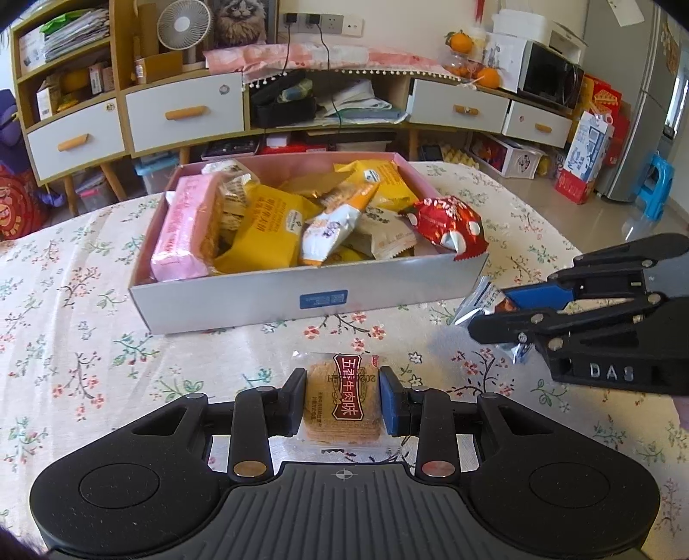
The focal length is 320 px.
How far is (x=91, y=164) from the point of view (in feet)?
2.369

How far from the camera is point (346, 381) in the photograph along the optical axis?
13.4 centimetres

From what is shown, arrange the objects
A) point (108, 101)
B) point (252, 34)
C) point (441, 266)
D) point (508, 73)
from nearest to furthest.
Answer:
point (441, 266) < point (108, 101) < point (252, 34) < point (508, 73)

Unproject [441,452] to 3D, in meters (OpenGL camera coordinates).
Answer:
(0.022, -0.036, -0.066)

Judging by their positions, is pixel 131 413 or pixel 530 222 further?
pixel 530 222

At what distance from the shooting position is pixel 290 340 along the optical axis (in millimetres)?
207

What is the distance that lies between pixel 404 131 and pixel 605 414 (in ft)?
3.930

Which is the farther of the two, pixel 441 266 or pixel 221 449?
pixel 441 266

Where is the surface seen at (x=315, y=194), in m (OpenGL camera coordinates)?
(-0.026, 0.089, -0.266)

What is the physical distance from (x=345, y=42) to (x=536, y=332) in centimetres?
131.0

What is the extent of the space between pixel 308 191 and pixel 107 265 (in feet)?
0.685

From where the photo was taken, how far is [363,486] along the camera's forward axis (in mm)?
55

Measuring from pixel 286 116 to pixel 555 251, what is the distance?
2.846 feet

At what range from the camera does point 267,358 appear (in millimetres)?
196

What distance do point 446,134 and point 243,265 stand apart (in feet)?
4.761

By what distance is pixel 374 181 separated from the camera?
0.941 feet

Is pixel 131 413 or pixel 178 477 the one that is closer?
pixel 178 477

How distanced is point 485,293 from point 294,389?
13.4cm

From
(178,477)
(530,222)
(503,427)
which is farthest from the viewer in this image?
(530,222)

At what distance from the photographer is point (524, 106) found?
40.61 inches

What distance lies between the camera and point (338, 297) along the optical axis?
0.697 feet

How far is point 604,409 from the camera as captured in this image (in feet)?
0.581

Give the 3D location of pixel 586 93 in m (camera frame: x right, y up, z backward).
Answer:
(1.213, 1.031, -1.020)
